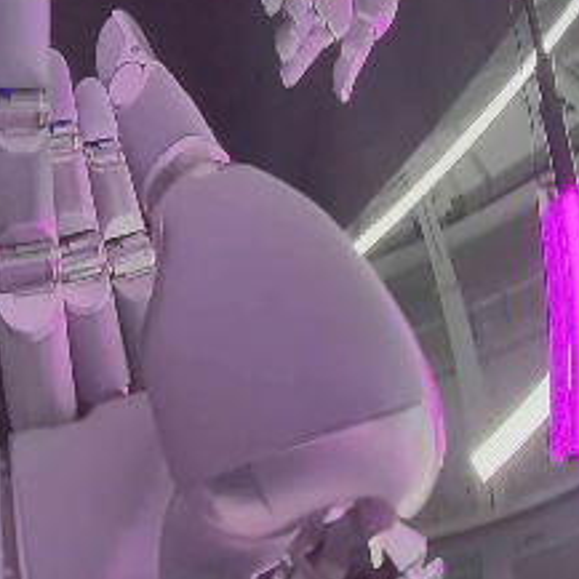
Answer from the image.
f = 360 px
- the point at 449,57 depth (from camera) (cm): 130
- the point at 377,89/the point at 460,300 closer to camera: point at 377,89
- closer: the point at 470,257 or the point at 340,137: point at 340,137
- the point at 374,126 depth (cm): 128
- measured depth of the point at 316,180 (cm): 127
